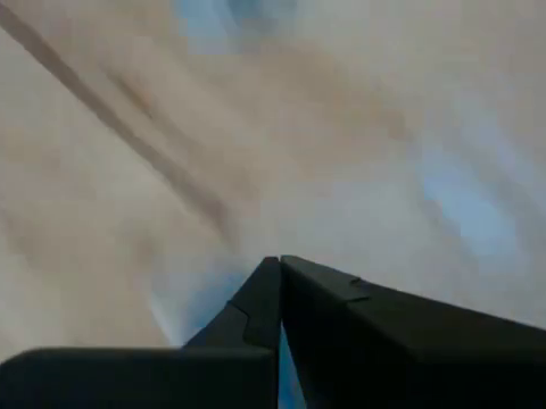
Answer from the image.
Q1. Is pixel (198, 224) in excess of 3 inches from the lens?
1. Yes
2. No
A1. 1.

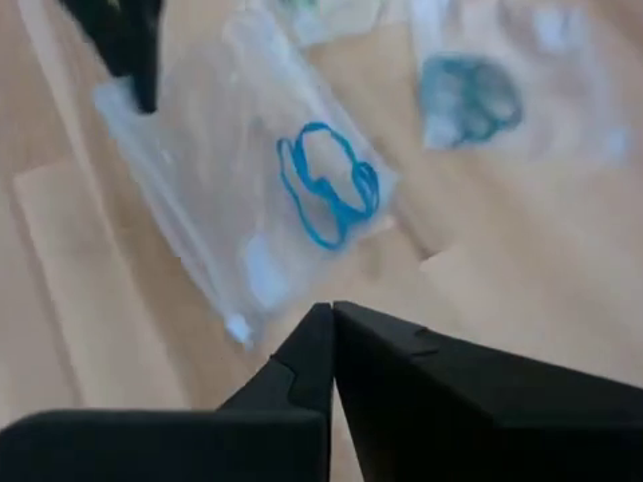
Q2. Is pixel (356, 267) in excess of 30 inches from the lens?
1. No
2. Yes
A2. 1.

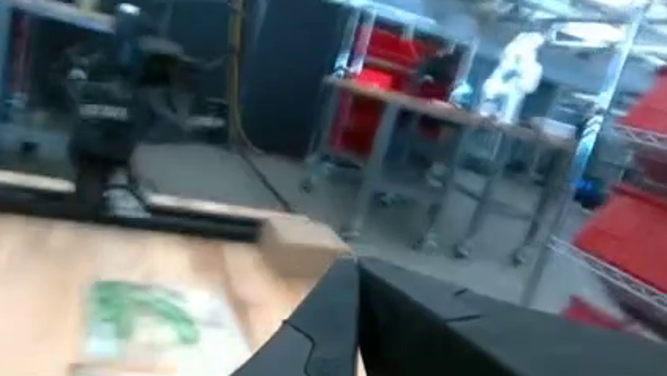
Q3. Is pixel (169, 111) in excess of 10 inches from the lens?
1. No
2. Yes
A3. 2.

